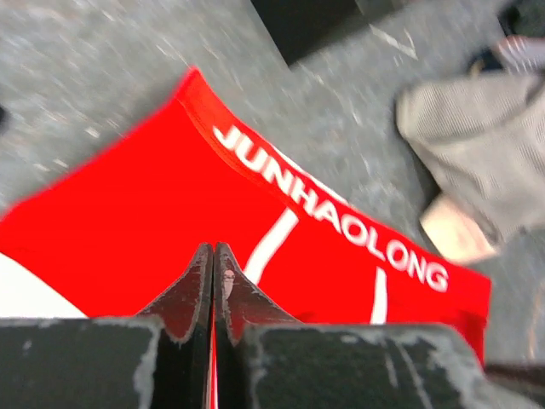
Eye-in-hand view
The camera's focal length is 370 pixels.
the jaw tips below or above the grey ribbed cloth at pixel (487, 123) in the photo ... below
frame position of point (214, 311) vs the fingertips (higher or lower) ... lower
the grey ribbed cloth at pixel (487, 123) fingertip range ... 27 cm
